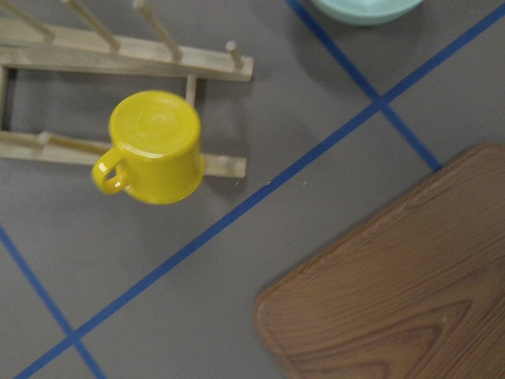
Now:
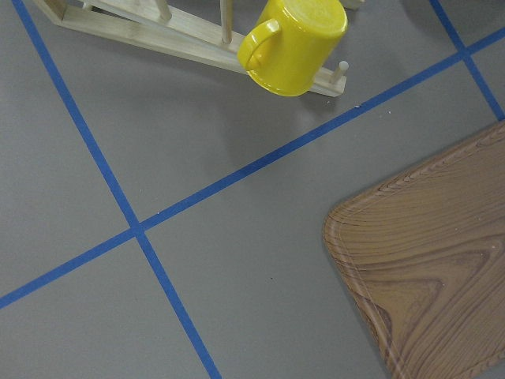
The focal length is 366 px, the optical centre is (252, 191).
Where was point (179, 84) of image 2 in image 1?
[91, 191]
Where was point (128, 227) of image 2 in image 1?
[64, 337]
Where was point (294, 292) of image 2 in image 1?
out of view
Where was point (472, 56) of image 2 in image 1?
[390, 104]
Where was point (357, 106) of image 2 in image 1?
[269, 182]
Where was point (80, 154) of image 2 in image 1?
[14, 273]
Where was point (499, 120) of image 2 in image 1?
[433, 171]
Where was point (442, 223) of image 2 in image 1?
[375, 300]
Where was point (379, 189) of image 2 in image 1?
[301, 272]
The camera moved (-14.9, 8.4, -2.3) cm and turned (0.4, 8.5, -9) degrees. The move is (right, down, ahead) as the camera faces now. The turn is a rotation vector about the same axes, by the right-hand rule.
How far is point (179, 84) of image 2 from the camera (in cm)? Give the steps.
Match in image 1: (91, 191)
Lens distortion: small
Without the rotation = (91, 191) rotated by (-0.4, -8.5, 9) degrees = (23, 162)
Shift in x = 23 - 179 = -156 px
Pixels from centre = 23 - 252 = -229 px
Depth = (focal length * move right - pixels from centre * move ahead) / shift = (366 * (-14.9) - (-229) * (-2.3)) / (-156) = (-5453.4 - 526.7) / (-156) = -5980.1 / (-156) = 38.3 cm
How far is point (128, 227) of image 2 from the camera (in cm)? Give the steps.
Match in image 1: (64, 337)
Lens distortion: small
Without the rotation = (64, 337) rotated by (-0.4, -8.5, 9) degrees = (-35, 316)
Shift in x = -35 - 128 = -163 px
Pixels from centre = -35 - 252 = -287 px
Depth = (focal length * move right - pixels from centre * move ahead) / shift = (366 * (-14.9) - (-287) * (-2.3)) / (-163) = (-5453.4 - 660.1) / (-163) = -6113.5 / (-163) = 37.5 cm
